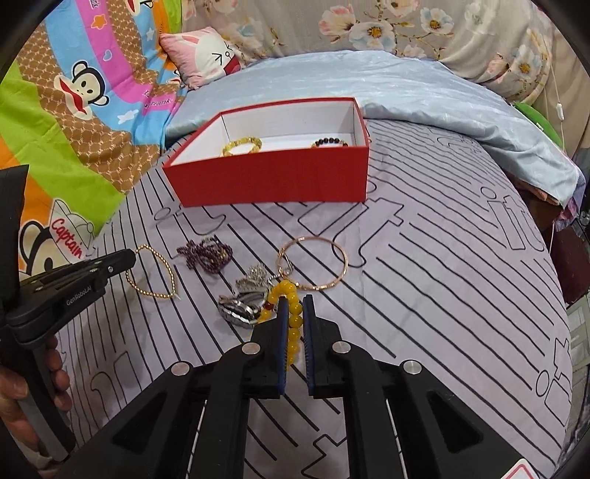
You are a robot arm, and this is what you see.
What's the distance from my viewpoint to pixel column 276, row 169 (centimeters)? Round it.
=> about 21 centimetres
Estimate the depth separation of pixel column 332, row 97 relative to pixel column 173, row 346. Report lengths in centimeters. Round it.
=> about 13 centimetres
checking depth order, pixel column 330, row 345 or pixel column 167, row 322 nearer the camera?
=> pixel column 330, row 345
i need the depth for pixel column 453, row 172
Report lengths in centimeters. Round it.
=> about 25 centimetres
Camera distance of pixel column 240, row 325 (centimeters)? Round it.
=> about 17 centimetres
Find the real distance, not the image one, between pixel column 276, row 169 and pixel column 453, row 172. Report lengths in centimeters. Round it.
=> about 24 centimetres
